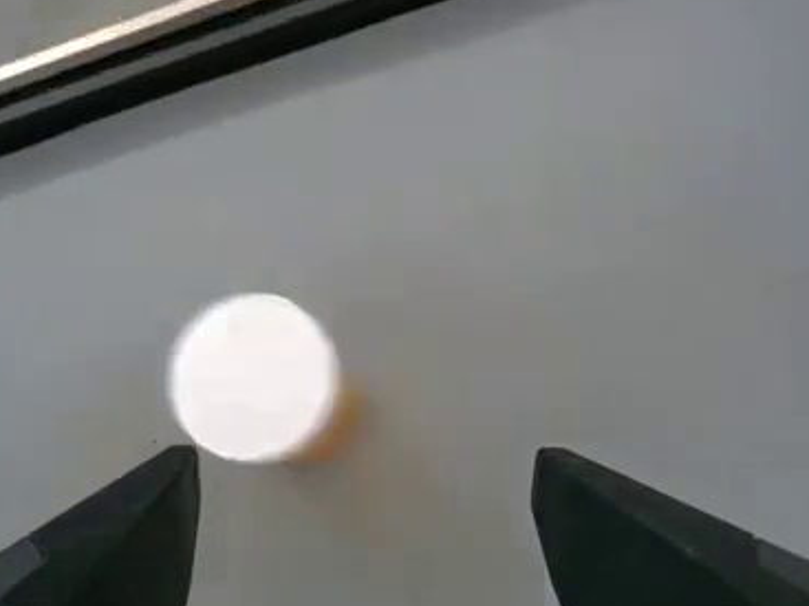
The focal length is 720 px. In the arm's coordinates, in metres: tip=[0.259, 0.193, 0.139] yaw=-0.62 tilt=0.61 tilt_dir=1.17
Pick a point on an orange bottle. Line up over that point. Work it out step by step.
Orange bottle: at (256, 380)
Spot straight below the gripper: (396, 506)
Offset right in the image ≈ -0.034 m
Offset up in the image ≈ 0.031 m
Image right, in the arm's axes = (cos(yaw), sin(yaw)) = (cos(-0.62), sin(-0.62)) = (0.814, -0.581)
Image up, in the arm's axes = (-sin(yaw), cos(yaw)) = (0.581, 0.814)
Move = offset right · image right + offset up · image up = -0.034 · (0.814, -0.581) + 0.031 · (0.581, 0.814) = (-0.010, 0.045) m
Goal = tip + move = (0.259, 0.193) + (-0.010, 0.045) = (0.249, 0.238) m
Length of the move = √((-0.010)² + 0.045²) = 0.046 m
Lined up before moving (within 0.02 m)? 0.046 ≥ 0.02, so no
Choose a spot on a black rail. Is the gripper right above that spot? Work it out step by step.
Black rail: at (168, 49)
Spot straight below the gripper: (396, 506)
Offset right in the image ≈ -0.081 m
Offset up in the image ≈ 0.171 m
Image right, in the arm's axes = (cos(yaw), sin(yaw)) = (cos(-0.62), sin(-0.62)) = (0.814, -0.581)
Image up, in the arm's axes = (-sin(yaw), cos(yaw)) = (0.581, 0.814)
Move = offset right · image right + offset up · image up = -0.081 · (0.814, -0.581) + 0.171 · (0.581, 0.814) = (0.033, 0.186) m
Goal = tip + move = (0.259, 0.193) + (0.033, 0.186) = (0.292, 0.379) m
Length of the move = √(0.033² + 0.186²) = 0.189 m
Lined up (within 0.02 m)? 0.189 ≥ 0.02, so no
